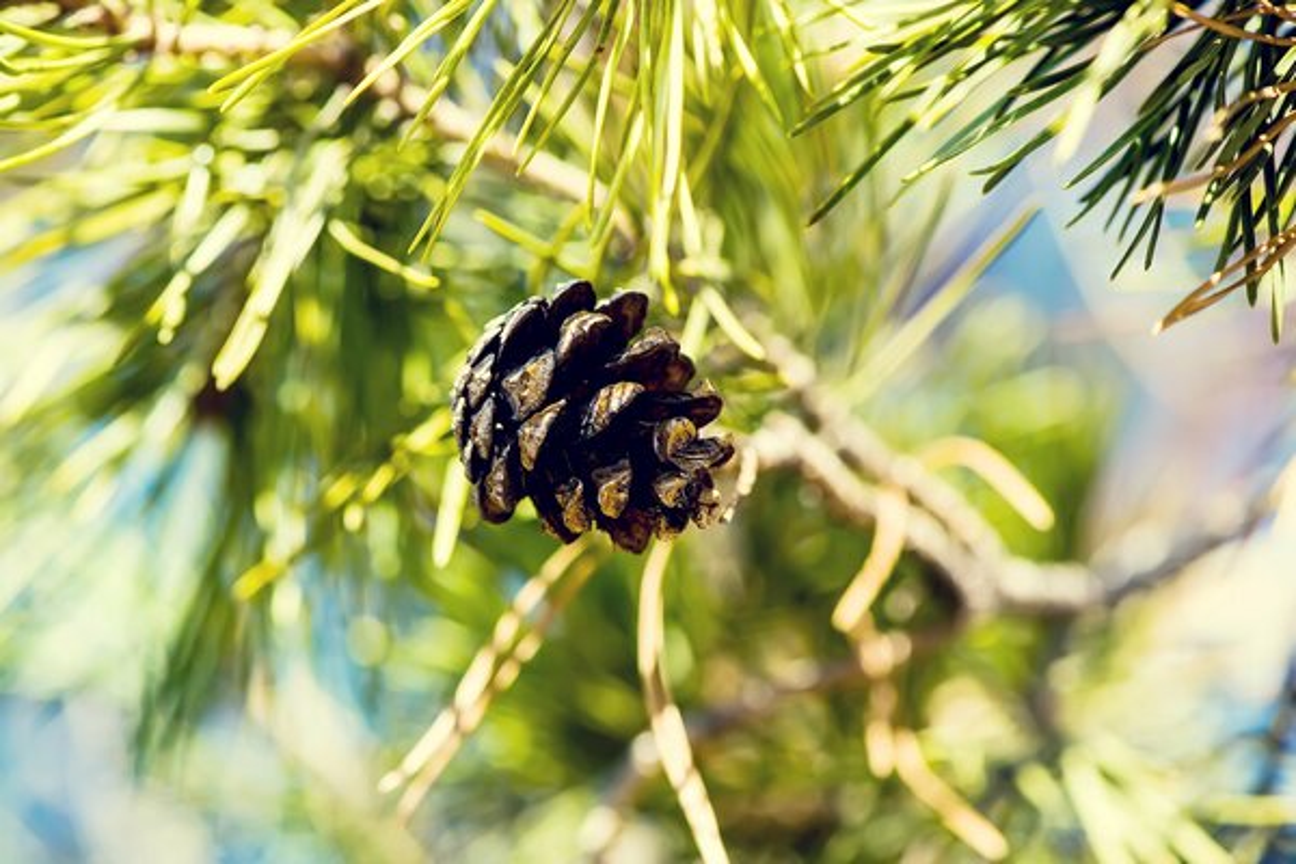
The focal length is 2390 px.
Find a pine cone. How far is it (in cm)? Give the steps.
Position in the image: (588, 420)
Edges: (476, 344), (718, 513)
Span in the image = √((718 - 476)² + (513 - 344)²) = 295 px
Real span ≈ 3.9 cm
Distance = focal length × real span / span in the image = 2390 × 3.9 / 295 = 31.6 cm
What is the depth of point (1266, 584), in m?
0.499
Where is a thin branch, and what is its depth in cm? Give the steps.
Position in the image: (744, 718)
Edges: (584, 826), (955, 623)
Span in the image = √((955 - 584)² + (826 - 623)²) = 423 px
Real span ≈ 7.6 cm
Distance = focal length × real span / span in the image = 2390 × 7.6 / 423 = 42.9 cm
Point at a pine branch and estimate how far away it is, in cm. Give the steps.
Position in the image: (949, 508)
Edges: (759, 430), (1143, 590)
Span in the image = √((1143 - 759)² + (590 - 430)²) = 416 px
Real span ≈ 7.3 cm
Distance = focal length × real span / span in the image = 2390 × 7.3 / 416 = 41.9 cm
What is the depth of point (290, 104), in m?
0.381
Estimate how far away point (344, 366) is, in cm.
39.3
